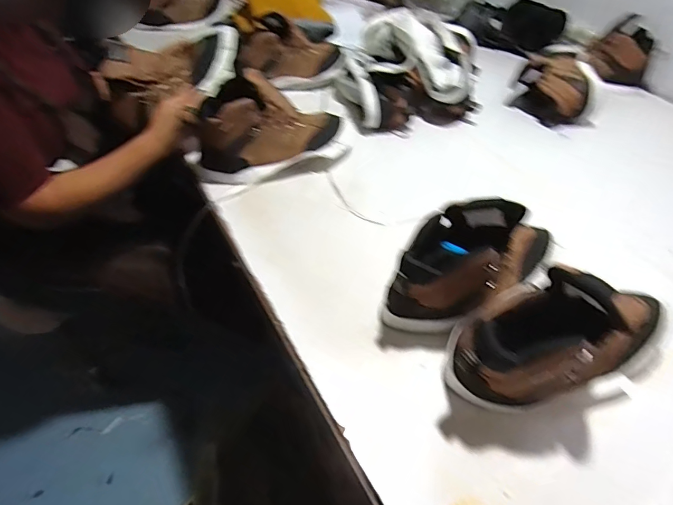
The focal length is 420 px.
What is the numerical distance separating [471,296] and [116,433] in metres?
1.114

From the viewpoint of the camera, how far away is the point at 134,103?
783mm

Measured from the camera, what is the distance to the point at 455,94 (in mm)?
905

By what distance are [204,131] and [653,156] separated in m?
0.959

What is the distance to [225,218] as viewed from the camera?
66.7cm

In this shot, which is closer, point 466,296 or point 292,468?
point 466,296

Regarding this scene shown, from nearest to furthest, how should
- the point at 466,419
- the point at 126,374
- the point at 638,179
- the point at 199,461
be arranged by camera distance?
the point at 466,419 < the point at 638,179 < the point at 199,461 < the point at 126,374

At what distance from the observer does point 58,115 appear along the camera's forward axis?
71.9cm

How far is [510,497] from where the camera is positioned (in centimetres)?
41.2

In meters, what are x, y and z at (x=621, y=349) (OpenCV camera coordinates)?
(0.332, 0.113, 0.489)

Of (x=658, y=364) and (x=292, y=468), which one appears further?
(x=292, y=468)

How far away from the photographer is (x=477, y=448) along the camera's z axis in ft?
1.464

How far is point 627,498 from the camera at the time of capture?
409 mm

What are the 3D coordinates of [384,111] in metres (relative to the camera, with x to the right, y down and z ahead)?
(0.102, -0.301, 0.898)

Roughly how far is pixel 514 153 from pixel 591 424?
2.008 feet

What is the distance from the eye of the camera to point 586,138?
95.1cm

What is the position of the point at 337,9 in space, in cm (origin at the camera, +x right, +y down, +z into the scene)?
(0.3, -71.8, 124.0)

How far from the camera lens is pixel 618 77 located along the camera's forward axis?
1176 mm

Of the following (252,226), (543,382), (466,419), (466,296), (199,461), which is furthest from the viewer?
(199,461)

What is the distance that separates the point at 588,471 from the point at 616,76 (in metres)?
1.156

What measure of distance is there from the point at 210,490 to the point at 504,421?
846 mm

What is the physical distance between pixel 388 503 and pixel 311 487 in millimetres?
597

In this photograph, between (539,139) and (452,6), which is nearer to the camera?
(539,139)
